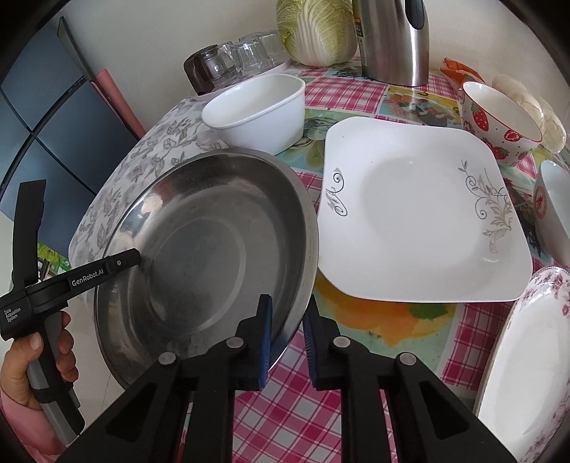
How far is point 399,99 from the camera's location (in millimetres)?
222

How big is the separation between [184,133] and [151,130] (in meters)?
0.187

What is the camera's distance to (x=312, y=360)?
75mm

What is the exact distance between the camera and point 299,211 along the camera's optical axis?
140mm

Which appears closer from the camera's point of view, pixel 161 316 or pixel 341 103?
pixel 161 316

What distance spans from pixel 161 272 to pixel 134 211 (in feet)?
0.275

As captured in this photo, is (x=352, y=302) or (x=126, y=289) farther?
(x=126, y=289)

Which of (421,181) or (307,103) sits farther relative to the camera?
(307,103)

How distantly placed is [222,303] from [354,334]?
9.8 centimetres

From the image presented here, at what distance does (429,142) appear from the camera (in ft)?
0.510

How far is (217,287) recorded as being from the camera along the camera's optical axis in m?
0.164

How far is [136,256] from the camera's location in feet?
0.635

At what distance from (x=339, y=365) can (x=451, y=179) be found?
18.1 centimetres

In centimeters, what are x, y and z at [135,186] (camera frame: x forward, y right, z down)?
(28.9, -24.4, -9.5)

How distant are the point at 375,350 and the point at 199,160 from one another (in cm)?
22.5

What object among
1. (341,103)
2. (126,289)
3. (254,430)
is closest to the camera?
(254,430)

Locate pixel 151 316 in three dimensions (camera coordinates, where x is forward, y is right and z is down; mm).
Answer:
(169, -124, 67)

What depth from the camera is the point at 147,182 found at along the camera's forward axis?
28.1cm

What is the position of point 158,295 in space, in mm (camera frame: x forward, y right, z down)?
(179, -119, 48)

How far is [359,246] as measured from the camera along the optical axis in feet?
0.461

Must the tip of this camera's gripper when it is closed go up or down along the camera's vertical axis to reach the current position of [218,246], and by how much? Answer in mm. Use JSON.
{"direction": "up", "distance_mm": 35}

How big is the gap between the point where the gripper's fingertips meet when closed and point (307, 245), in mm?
39

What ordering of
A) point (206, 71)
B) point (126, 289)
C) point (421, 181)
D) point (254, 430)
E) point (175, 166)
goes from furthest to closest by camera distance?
point (206, 71) > point (175, 166) > point (126, 289) > point (421, 181) > point (254, 430)

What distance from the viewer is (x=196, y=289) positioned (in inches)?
6.64

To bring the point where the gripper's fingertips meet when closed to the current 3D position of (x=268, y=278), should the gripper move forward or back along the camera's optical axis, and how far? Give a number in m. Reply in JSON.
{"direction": "forward", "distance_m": 0.024}

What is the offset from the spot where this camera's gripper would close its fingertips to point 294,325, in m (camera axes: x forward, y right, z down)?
(-0.028, 0.004, 0.003)

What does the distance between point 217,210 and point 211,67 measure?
16.59 inches
